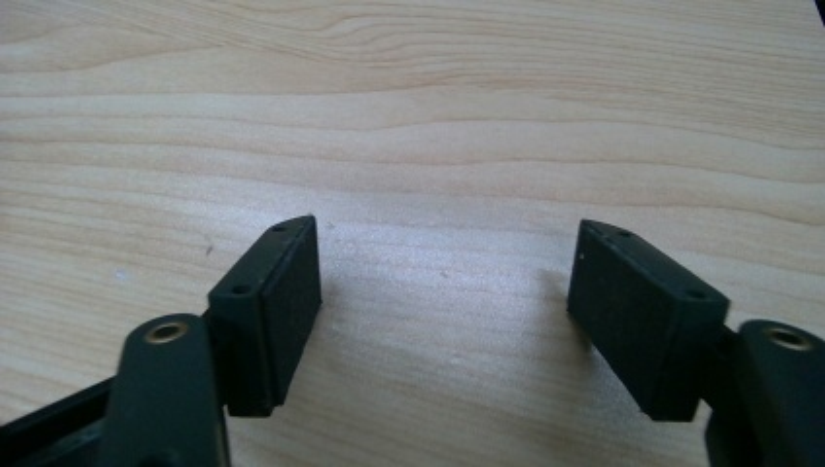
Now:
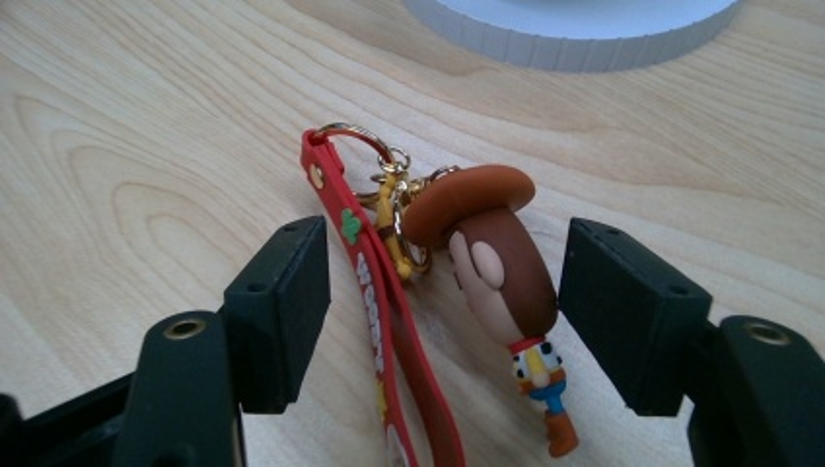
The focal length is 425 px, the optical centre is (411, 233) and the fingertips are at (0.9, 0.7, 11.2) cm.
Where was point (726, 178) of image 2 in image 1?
[176, 39]
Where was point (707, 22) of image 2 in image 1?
out of view
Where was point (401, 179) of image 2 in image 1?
out of view
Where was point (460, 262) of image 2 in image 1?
out of view
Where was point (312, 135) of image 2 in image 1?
out of view
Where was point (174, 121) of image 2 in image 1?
out of view
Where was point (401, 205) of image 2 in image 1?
out of view
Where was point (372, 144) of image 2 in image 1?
out of view
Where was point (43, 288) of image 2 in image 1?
out of view
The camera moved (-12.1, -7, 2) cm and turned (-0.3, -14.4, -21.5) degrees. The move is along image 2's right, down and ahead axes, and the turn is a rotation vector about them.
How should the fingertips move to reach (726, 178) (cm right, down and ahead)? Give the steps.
In image 1: (176, 39)
Lens distortion: small
Without the rotation = (176, 39) rotated by (0.3, 14.4, 21.5) degrees = (376, 3)
Disparity in x = 376 − 726 = -350 px
Pixels from centre = 376 − 411 = -35 px
Depth = (focal length × move right − pixels from centre × move ahead) ÷ disparity = (425 × (-12.1) − (-35) × 2) ÷ (-350) = (-5142.5 − (-70)) ÷ (-350) = -5072.5 ÷ (-350) = 14.5 cm
Right of the camera ≈ 10.9 cm
Down from the camera ≈ -1.9 cm
Offset = (right, down, depth) − fingertips = (10.9, -1.9, 14.5) − (0.9, 0.7, 11.2) = (10.0, -2.6, 3.3) cm
Would the fingertips close on that exact spot? no
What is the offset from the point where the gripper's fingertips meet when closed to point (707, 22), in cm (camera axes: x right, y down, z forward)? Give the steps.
In image 1: out of view, so can't triangulate
Depth by eye ≈ 16.3 cm
Right of the camera ≈ 11.5 cm
Down from the camera ≈ -8.2 cm
Offset = (right, down, depth) − fingertips = (11.5, -8.2, 16.3) − (0.9, 0.7, 11.2) = (10.6, -8.9, 5.1) cm
Would the fingertips close on that exact spot? no
